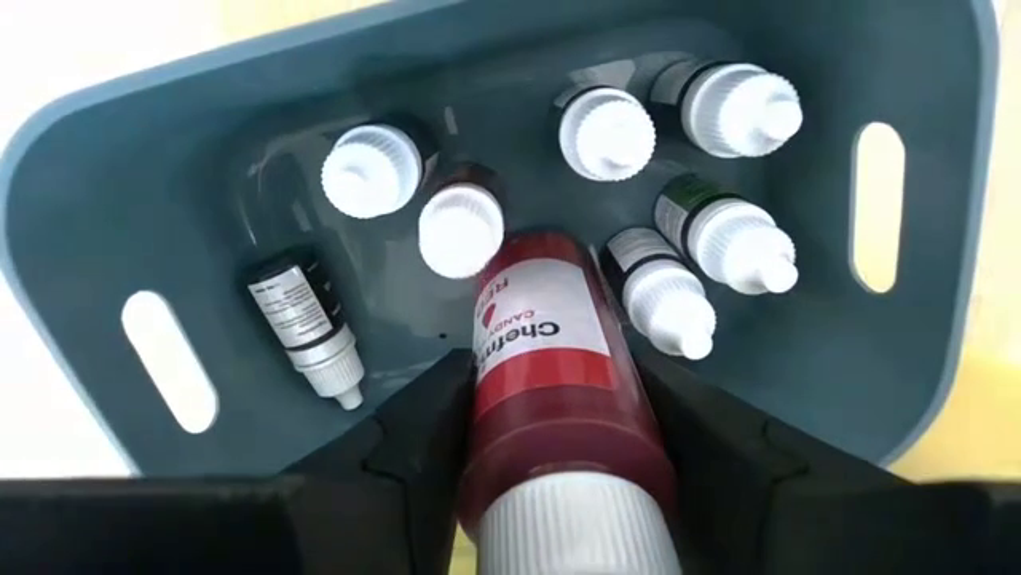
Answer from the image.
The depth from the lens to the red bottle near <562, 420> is 7.3 cm.
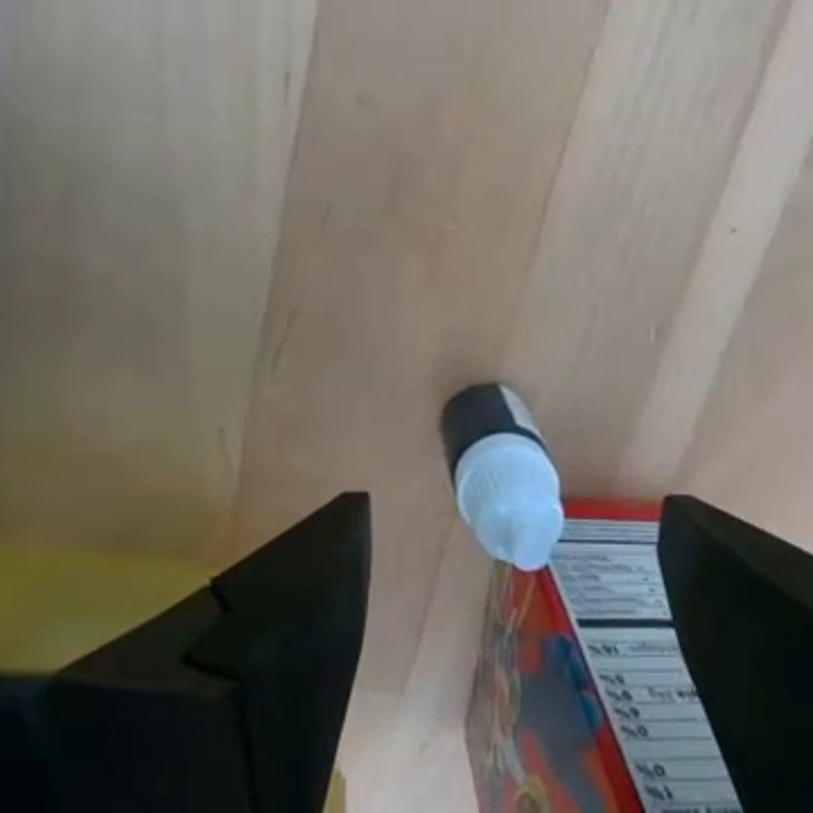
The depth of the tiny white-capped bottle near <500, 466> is 12.2 cm.
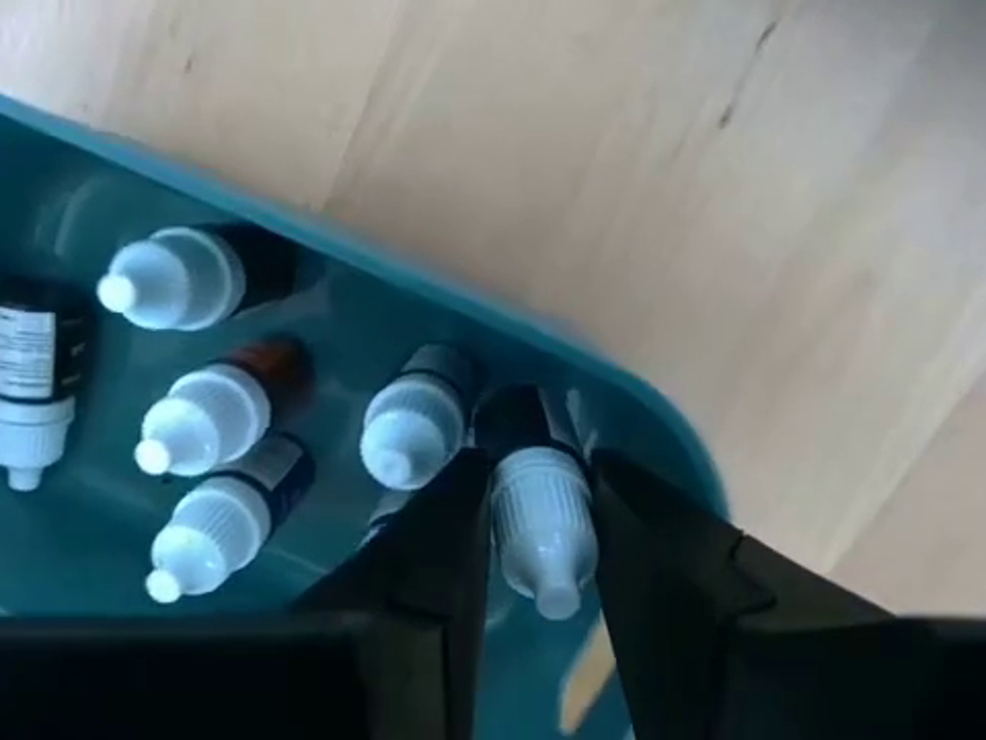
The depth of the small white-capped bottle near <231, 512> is 12.3 cm.
